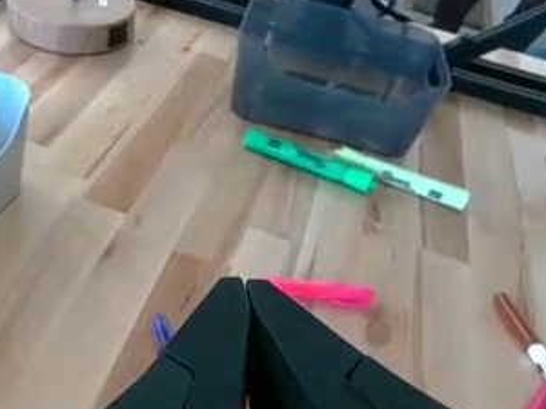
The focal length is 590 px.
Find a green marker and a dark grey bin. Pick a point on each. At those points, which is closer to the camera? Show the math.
Green marker: pixel (261, 142), depth ≈ 53.0 cm
Dark grey bin: pixel (343, 69), depth ≈ 66.9 cm
Comparison: 53.0 < 66.9
Closer to the camera: green marker
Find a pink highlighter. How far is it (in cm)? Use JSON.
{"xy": [337, 293], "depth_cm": 41.1}
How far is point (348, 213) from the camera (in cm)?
49.0
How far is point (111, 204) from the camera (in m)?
0.453
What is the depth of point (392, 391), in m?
0.066
